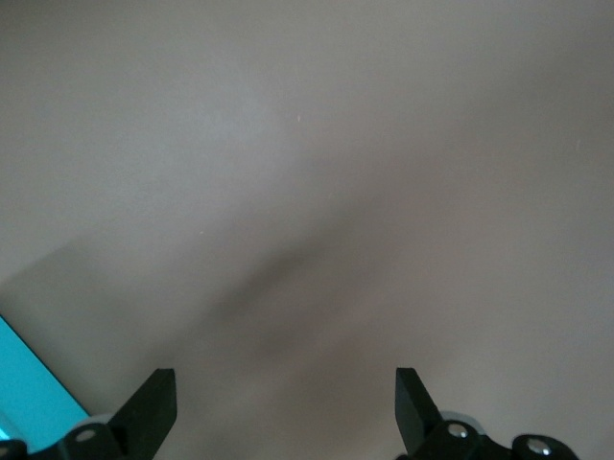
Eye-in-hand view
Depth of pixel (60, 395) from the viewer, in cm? ~38.2 centimetres
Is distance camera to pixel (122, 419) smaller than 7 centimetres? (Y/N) N
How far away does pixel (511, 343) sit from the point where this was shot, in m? ~0.512 metres
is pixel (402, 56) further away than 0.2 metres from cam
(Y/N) Y
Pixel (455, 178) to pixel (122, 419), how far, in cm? ~43.5 centimetres
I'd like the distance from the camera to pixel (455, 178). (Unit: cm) ~45.7 centimetres
